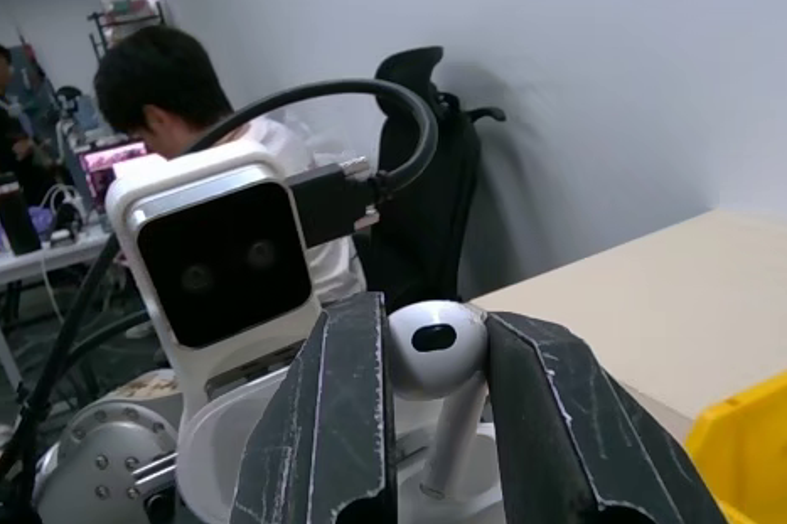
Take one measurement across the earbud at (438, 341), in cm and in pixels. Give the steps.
Physical size ≈ 1.4 cm
Edges: (437, 301), (441, 396)
Apparent size = √((441 − 437)² + (396 − 301)²) = 95 px
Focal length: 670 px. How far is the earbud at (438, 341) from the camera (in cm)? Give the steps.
Distance = focal length × physical size ÷ apparent size = 670 × 1.4 ÷ 95 = 9.9 cm
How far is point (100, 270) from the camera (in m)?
0.20
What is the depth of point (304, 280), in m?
0.18
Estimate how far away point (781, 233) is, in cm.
76.1
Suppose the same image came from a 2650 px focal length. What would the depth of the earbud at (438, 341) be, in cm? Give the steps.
Distance = focal length × physical size ÷ apparent size = 2650 × 1.4 ÷ 95 = 39.1 cm
